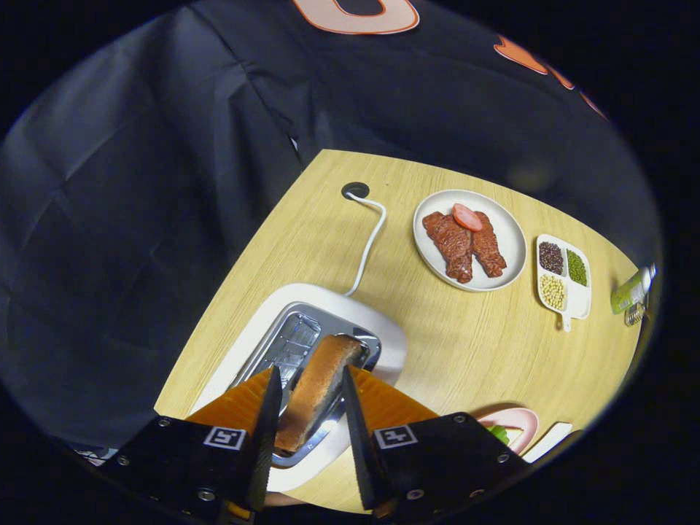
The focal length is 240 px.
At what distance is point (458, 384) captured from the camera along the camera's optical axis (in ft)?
0.860

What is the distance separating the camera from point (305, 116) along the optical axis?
0.651m

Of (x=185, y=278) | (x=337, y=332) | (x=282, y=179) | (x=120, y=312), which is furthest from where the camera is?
(x=282, y=179)

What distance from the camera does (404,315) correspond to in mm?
326

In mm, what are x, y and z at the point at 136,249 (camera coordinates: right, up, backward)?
(-565, 51, -453)

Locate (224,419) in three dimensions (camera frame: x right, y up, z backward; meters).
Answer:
(-0.049, -0.075, -0.068)

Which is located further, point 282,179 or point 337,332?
point 282,179

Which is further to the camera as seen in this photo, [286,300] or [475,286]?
[475,286]

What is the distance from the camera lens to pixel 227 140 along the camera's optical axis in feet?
1.929

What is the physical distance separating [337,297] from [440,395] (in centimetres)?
23.2

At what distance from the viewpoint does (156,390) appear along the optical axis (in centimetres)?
53.7

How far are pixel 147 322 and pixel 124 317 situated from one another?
9.1cm

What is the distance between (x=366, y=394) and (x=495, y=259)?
32.3cm

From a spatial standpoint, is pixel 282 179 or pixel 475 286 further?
pixel 282 179

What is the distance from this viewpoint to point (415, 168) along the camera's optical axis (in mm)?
477

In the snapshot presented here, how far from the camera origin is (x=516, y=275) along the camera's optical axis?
0.986ft

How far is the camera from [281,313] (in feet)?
0.595

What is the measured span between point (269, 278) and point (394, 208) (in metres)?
0.265

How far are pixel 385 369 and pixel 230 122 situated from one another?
31.96 inches

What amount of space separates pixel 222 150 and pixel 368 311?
2.489ft

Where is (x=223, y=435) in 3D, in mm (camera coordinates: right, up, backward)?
(-40, -68, -52)

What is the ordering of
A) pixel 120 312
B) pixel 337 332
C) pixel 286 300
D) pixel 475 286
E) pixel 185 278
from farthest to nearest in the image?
pixel 185 278, pixel 120 312, pixel 475 286, pixel 286 300, pixel 337 332

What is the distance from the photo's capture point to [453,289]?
0.334 metres
